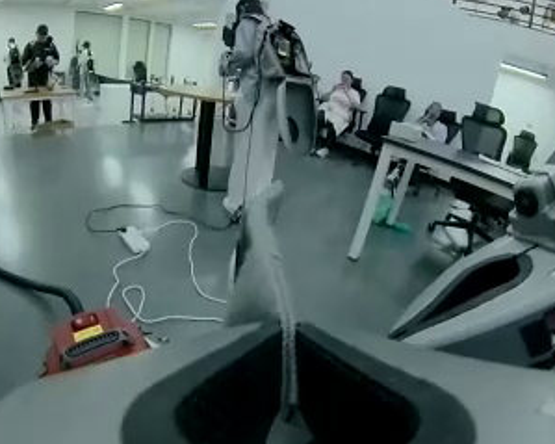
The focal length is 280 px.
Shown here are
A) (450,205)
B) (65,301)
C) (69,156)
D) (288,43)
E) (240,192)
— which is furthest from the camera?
(450,205)

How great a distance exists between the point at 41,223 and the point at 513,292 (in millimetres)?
1821

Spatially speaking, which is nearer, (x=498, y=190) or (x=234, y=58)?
(x=498, y=190)

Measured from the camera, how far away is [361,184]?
2.655 m

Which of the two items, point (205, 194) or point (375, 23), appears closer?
point (205, 194)

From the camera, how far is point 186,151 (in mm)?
2578

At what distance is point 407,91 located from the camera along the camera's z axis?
9.710ft

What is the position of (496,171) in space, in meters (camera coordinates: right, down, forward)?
(1.052, -0.222, 1.124)

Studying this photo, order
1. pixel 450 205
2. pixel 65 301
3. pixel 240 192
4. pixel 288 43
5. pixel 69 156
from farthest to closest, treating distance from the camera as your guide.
pixel 450 205 → pixel 69 156 → pixel 240 192 → pixel 288 43 → pixel 65 301

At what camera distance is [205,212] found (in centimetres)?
171.6

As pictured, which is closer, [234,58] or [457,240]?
[234,58]

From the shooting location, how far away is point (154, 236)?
141.5 cm

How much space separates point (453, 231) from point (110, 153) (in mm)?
3040

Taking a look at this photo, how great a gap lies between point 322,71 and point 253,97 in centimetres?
241.0

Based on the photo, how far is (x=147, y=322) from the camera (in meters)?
0.973

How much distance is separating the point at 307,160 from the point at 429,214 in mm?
1368

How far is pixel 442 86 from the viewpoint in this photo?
9.050ft

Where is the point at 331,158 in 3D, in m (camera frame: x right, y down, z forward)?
(0.637, -0.743, 3.210)

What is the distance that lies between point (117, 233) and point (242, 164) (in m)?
0.783

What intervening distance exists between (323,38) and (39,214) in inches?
139.56

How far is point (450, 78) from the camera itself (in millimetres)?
2691

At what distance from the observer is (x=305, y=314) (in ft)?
3.844

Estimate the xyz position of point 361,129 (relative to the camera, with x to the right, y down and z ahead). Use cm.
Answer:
(104.7, -115.4, 329.1)
